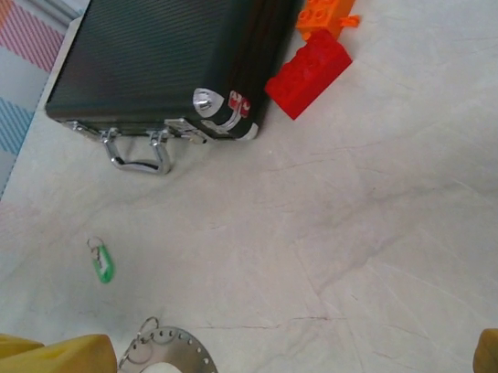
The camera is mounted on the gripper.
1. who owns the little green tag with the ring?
Can't tell who owns it from a photo.
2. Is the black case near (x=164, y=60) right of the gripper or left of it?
Left.
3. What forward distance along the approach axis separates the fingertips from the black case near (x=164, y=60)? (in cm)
25.7 centimetres.
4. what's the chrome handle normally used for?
It's for carrying the thing it's attached to.
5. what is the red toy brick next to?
It's next to the black case and an orange toy brick.
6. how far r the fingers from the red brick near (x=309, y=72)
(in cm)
23.0 centimetres.
